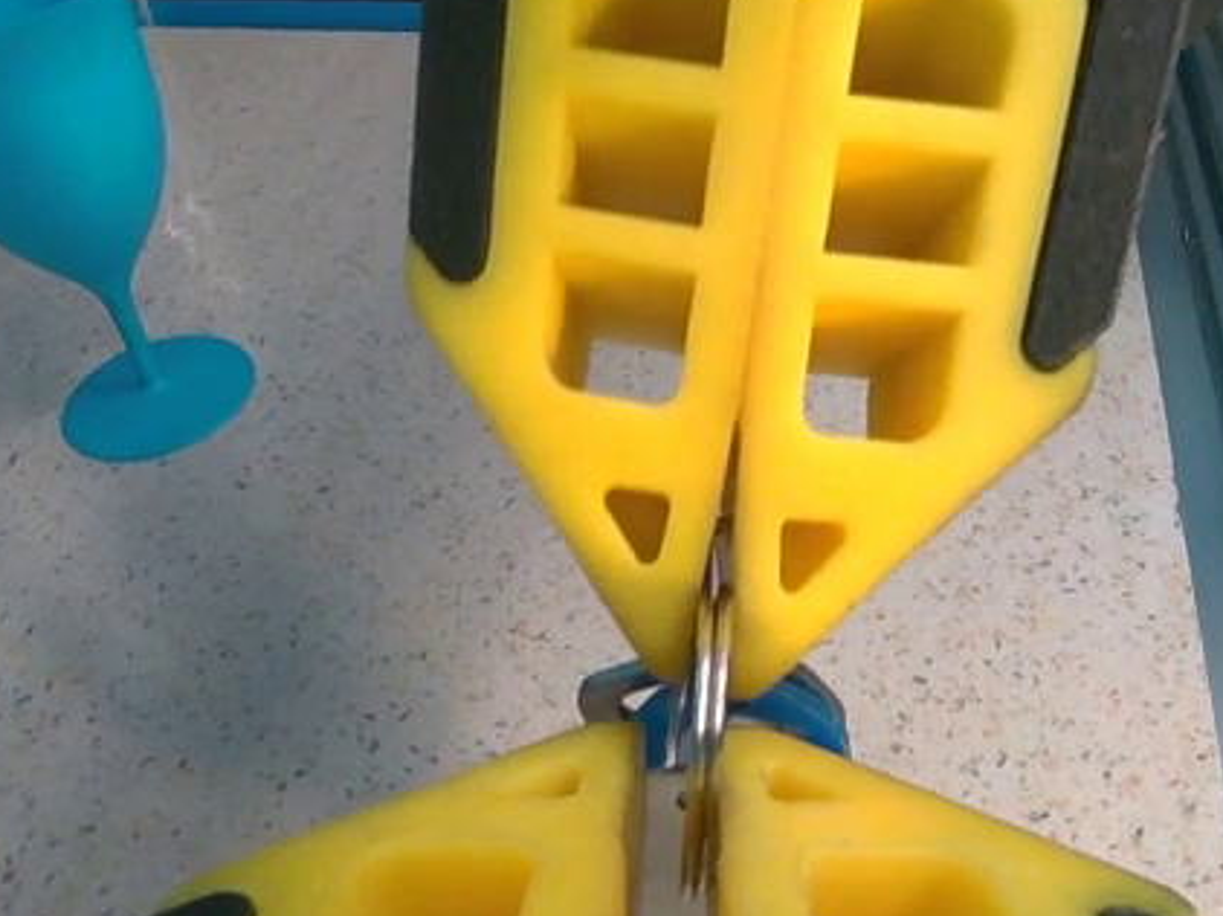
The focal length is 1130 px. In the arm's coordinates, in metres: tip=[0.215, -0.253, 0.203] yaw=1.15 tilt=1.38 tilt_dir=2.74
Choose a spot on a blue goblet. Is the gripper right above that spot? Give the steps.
Blue goblet: at (4, 62)
Spot straight below the gripper: (673, 787)
Gap right in the image ~ -0.195 m
Gap up in the image ~ 0.248 m
Image right, in the arm's axes = (cos(yaw), sin(yaw)) = (cos(1.15), sin(1.15)) = (0.408, 0.913)
Image up, in the arm's axes = (-sin(yaw), cos(yaw)) = (-0.913, 0.408)
Move = gap right * image right + gap up * image up = -0.195 * (0.408, 0.913) + 0.248 * (-0.913, 0.408) = (-0.306, -0.077) m
Target = tip + move = (0.215, -0.253) + (-0.306, -0.077) = (-0.091, -0.330) m
Distance to move = sqrt((-0.306)**2 + (-0.077)**2) = 0.316 m
Lined up (within 0.02 m)? 0.316 >= 0.02, so no
